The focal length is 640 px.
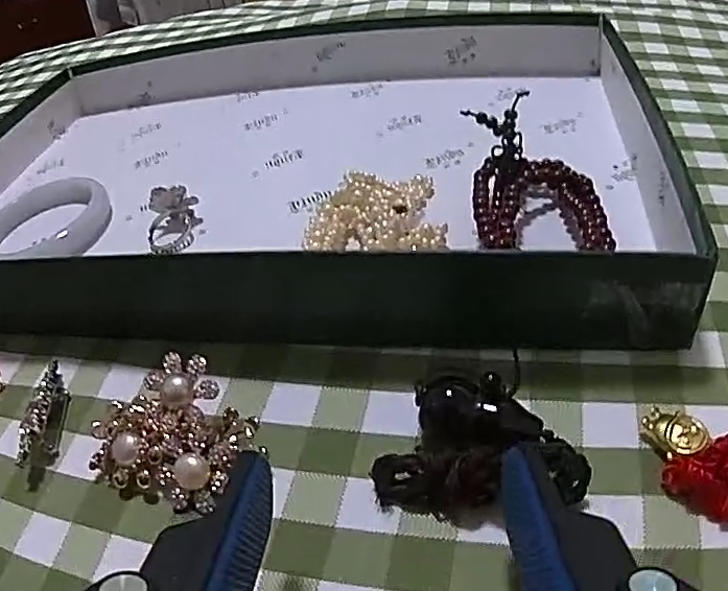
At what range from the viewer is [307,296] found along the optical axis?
0.18 meters

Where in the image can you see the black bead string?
(468, 440)

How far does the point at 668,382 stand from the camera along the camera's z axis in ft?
0.53

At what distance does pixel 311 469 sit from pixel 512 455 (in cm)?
6.3

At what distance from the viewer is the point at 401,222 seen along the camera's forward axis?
21.1cm

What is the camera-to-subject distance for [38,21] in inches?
74.21

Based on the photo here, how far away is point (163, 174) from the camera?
0.967 feet

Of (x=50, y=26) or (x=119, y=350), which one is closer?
(x=119, y=350)

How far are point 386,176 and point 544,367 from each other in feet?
0.39

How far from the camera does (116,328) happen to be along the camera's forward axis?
0.20 m

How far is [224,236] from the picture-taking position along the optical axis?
0.802 ft

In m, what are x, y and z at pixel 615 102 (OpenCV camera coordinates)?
(0.117, -0.091, 0.274)

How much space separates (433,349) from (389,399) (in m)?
0.02

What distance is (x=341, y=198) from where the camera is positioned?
0.763 ft

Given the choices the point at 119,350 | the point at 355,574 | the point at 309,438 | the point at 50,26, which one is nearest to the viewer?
the point at 355,574

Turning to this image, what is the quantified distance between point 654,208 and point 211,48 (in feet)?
0.87

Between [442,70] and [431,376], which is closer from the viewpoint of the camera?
[431,376]

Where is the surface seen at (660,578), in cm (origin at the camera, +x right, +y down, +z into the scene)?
(4.0, 3.8, 7.3)
